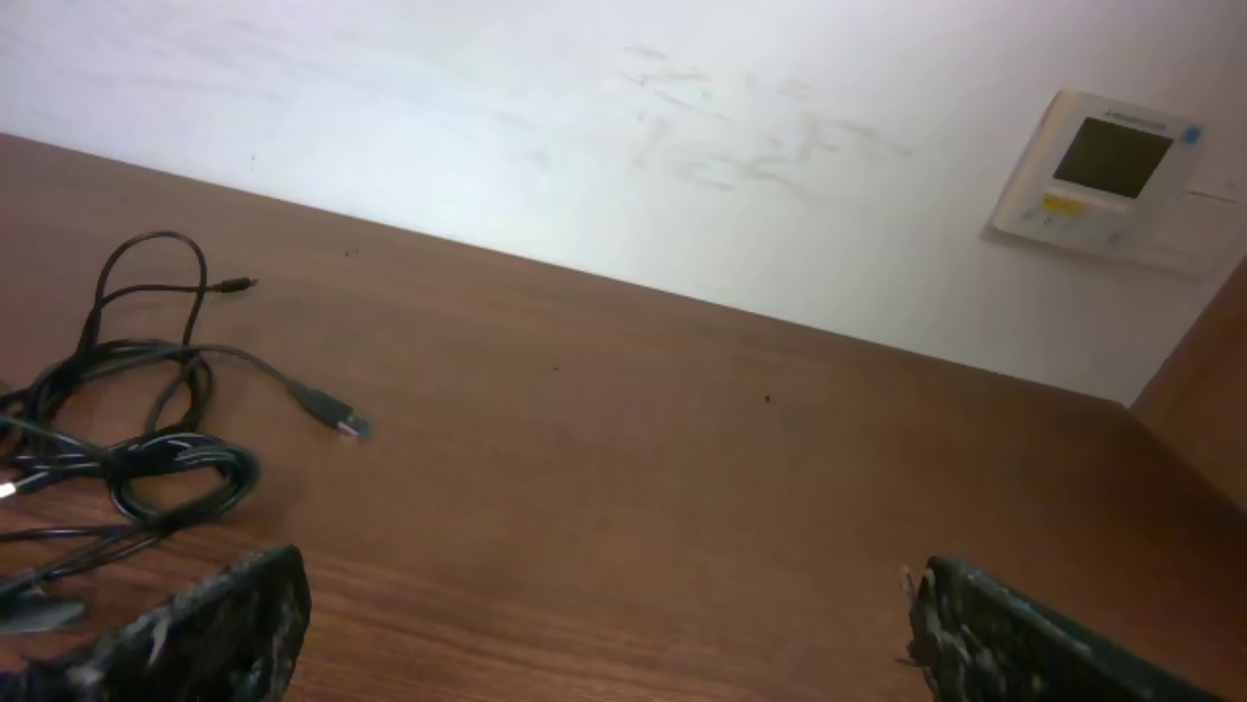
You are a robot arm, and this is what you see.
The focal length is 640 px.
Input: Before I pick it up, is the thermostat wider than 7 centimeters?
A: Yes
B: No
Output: A
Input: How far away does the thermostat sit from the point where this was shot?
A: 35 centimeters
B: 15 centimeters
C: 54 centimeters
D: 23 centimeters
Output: C
